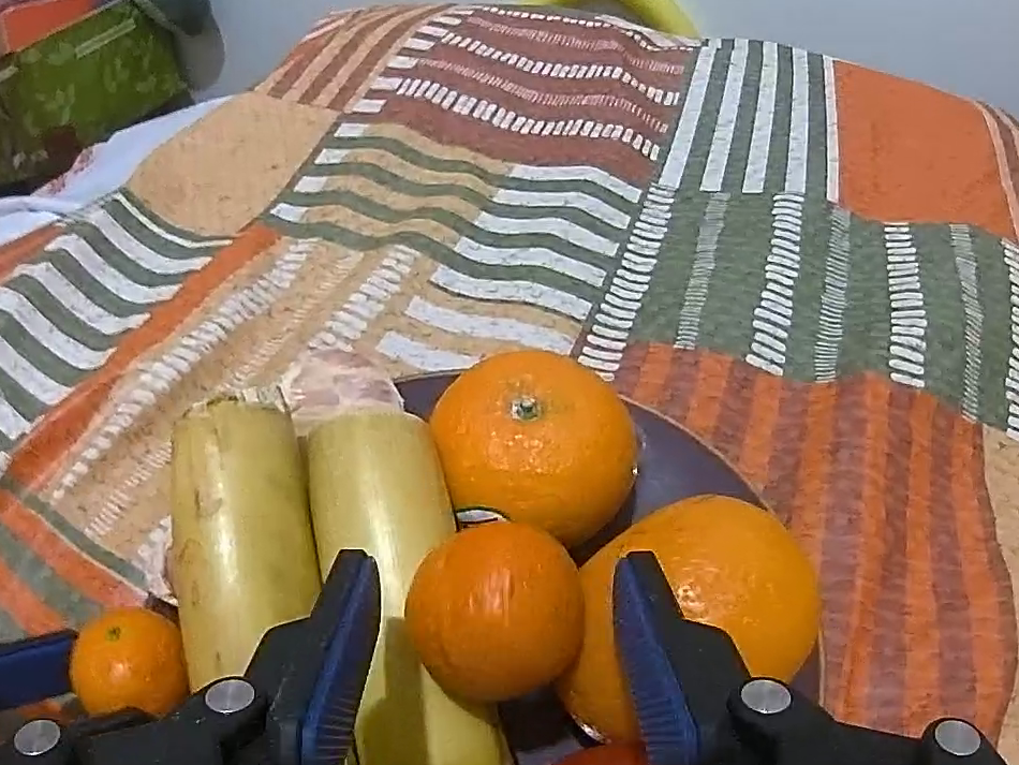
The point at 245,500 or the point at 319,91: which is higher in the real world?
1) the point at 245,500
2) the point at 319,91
1
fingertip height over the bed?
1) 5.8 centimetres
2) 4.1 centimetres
1
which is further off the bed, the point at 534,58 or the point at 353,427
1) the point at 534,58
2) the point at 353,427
2
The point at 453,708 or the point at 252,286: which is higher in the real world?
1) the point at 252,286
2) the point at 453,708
2
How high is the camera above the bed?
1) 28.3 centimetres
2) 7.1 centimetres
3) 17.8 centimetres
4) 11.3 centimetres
3
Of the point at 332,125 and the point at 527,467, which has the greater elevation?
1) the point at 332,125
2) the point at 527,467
2
